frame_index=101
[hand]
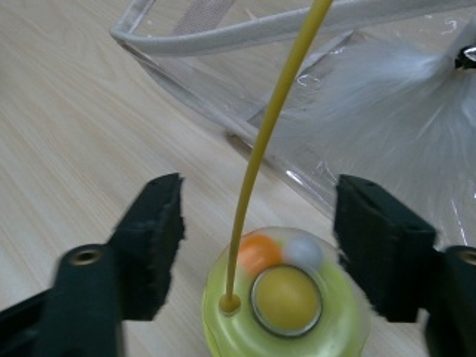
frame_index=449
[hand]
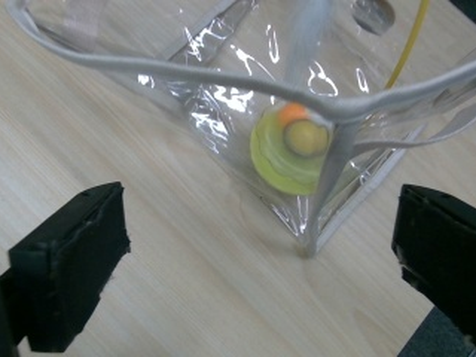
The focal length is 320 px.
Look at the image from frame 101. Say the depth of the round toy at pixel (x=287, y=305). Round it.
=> roughly 16 cm
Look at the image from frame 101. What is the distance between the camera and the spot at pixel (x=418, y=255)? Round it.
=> roughly 7 cm
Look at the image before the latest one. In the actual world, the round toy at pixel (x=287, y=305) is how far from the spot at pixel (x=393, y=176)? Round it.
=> roughly 16 cm
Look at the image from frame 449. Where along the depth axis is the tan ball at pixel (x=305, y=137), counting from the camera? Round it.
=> roughly 33 cm
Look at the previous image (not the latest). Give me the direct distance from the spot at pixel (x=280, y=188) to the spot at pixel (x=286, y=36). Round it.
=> roughly 15 cm
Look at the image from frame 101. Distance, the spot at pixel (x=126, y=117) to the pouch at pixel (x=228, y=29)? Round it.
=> roughly 20 cm
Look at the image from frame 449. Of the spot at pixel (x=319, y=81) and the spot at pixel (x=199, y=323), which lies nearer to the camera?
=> the spot at pixel (x=199, y=323)
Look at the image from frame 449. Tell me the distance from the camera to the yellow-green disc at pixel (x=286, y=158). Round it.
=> roughly 33 cm
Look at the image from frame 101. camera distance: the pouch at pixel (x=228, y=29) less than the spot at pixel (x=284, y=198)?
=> yes
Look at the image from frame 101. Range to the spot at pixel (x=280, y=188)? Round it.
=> roughly 26 cm
